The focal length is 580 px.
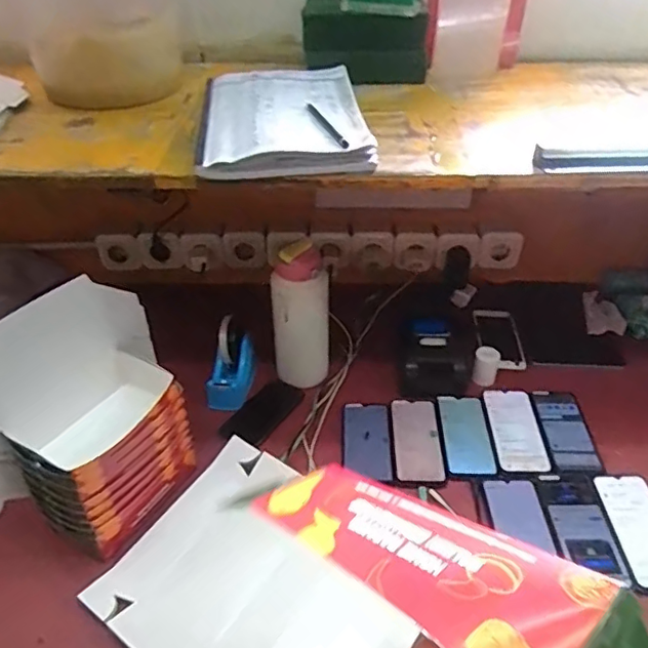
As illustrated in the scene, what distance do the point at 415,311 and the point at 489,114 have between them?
0.395 m

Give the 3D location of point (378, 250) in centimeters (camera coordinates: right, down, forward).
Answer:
(10.5, -14.0, 111.1)

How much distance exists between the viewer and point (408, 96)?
33.37 inches

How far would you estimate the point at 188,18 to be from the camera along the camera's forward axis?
0.890 m

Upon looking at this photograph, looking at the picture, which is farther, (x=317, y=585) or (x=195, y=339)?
(x=195, y=339)

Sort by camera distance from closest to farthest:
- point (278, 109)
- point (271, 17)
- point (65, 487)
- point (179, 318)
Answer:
point (65, 487) → point (278, 109) → point (271, 17) → point (179, 318)

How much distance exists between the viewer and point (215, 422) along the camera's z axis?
38.89 inches

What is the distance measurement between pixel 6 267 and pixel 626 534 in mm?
1118

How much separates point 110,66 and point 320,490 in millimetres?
738

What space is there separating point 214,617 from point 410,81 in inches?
31.54

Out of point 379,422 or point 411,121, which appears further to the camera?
point 379,422

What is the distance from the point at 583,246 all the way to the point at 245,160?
29.94 inches

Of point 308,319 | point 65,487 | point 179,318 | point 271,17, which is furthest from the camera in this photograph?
point 179,318

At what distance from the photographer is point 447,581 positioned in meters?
0.237

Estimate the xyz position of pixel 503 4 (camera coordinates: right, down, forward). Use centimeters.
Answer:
(25.4, -45.1, 81.9)

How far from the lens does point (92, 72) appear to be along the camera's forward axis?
804mm

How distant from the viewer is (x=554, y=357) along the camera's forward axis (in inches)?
42.44

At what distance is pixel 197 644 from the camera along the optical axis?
2.186 feet

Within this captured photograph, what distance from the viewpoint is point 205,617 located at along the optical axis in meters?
0.688

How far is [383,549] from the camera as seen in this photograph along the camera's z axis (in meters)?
0.264

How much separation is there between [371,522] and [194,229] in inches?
35.09

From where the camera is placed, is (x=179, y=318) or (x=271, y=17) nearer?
(x=271, y=17)

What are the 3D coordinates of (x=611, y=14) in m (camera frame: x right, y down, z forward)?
(0.477, -0.513, 0.962)
